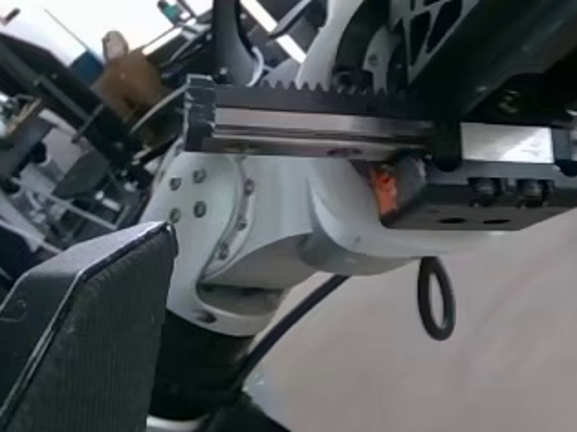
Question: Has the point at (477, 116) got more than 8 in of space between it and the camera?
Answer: no

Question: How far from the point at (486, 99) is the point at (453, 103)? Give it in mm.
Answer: 6 mm

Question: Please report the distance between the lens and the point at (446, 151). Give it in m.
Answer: 0.123 m

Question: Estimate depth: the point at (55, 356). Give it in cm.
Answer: 6.9 cm

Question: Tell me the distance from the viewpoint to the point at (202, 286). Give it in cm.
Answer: 24.9 cm

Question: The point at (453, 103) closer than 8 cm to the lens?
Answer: no

